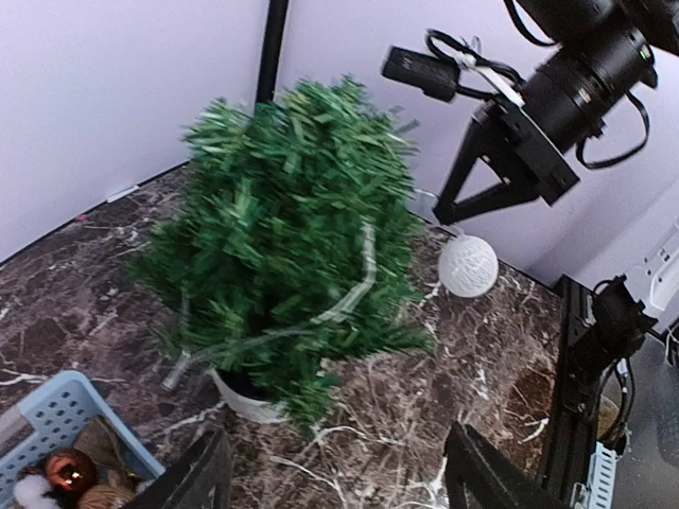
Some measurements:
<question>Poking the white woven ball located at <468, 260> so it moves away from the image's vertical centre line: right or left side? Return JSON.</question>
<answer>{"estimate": "left"}</answer>
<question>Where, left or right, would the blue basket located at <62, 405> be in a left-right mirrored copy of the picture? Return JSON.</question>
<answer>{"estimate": "right"}</answer>
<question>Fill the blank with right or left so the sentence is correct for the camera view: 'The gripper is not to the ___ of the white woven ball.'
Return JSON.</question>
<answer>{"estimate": "right"}</answer>
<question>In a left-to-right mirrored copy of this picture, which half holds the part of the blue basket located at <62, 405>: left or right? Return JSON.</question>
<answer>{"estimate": "right"}</answer>
